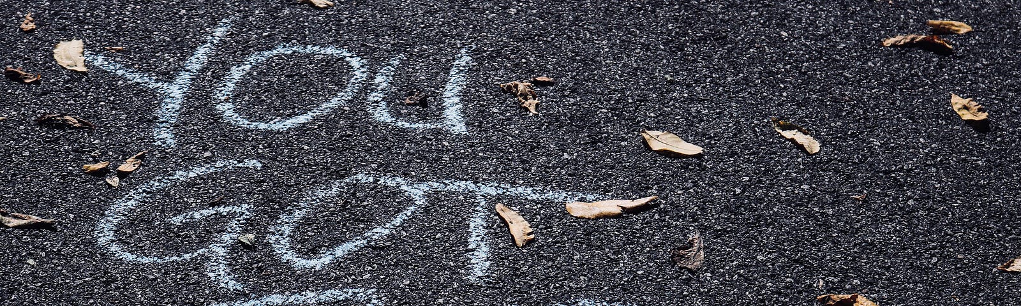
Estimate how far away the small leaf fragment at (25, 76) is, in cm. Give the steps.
Edges: (3, 71), (39, 81)
Real span ≈ 11.5 cm
Span in pixels = √((39 - 3)² + (81 - 71)²) = 37 px
Focal length ≈ 880 px
Distance = focal length × real span / span in pixels = 880 × 11.5 / 37 = 273.5 cm
